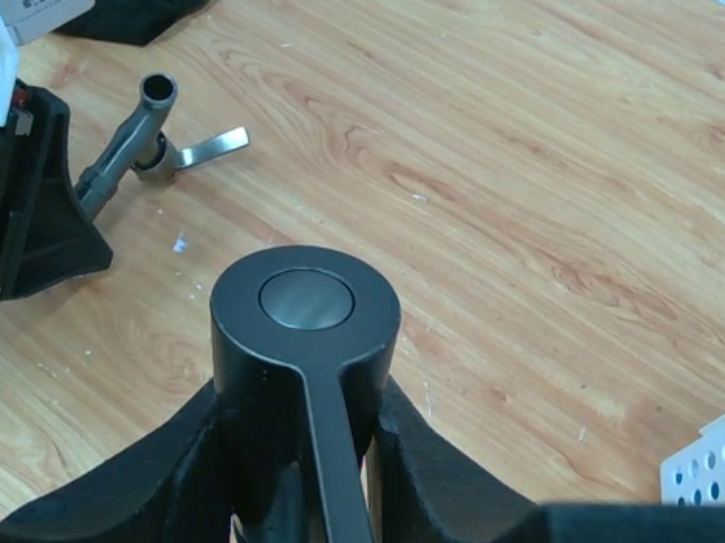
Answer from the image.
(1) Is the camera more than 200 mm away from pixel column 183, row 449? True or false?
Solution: false
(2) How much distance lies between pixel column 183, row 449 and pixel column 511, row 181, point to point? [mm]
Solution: 405 mm
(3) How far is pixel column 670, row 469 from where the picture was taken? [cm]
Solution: 36.2 cm
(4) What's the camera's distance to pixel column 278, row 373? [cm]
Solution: 9.6 cm
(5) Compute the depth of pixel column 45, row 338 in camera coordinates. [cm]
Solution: 36.7 cm
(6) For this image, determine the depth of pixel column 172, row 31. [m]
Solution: 0.502 m
